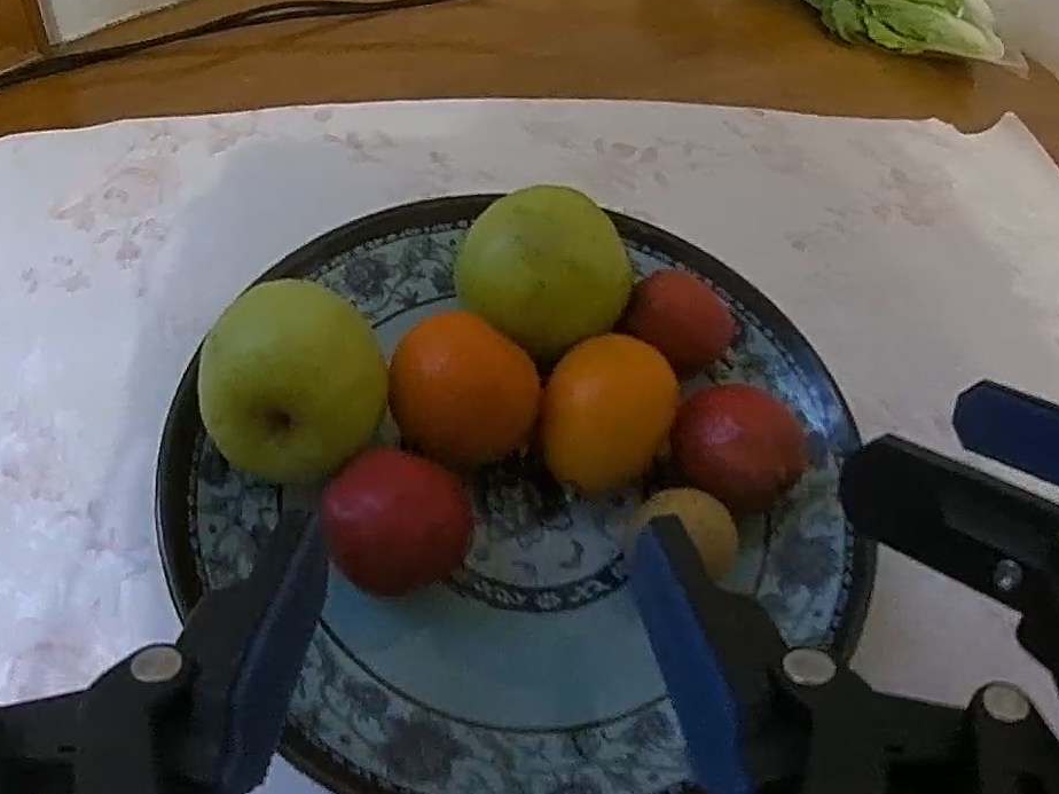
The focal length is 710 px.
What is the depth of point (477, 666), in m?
0.14
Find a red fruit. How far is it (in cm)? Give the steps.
Pixel: (393, 513)
Edge pixels: (367, 450), (425, 584)
Size in the image = √((425 - 367)² + (584 - 450)²) = 146 px
Actual size ≈ 3.0 cm
Depth = focal length · actual size / size in the image = 710 · 3.0 / 146 = 14.6 cm
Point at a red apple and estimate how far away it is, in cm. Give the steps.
Pixel: (680, 316)
Edge pixels: (637, 284), (722, 353)
Size in the image = √((722 - 637)² + (353 - 284)²) = 109 px
Actual size ≈ 2.8 cm
Depth = focal length · actual size / size in the image = 710 · 2.8 / 109 = 18.2 cm
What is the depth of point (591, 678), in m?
0.14
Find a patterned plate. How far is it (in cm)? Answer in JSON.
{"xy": [495, 705], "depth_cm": 13.6}
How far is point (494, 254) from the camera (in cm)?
16.7
